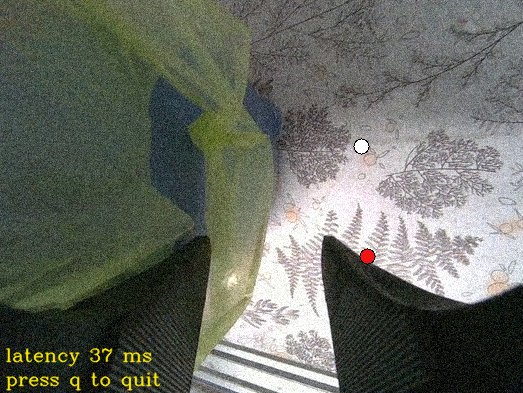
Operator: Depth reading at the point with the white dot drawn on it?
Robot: 23.6 cm
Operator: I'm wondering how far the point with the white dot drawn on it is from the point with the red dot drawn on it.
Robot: 8.6 cm
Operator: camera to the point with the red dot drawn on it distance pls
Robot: 25.1 cm
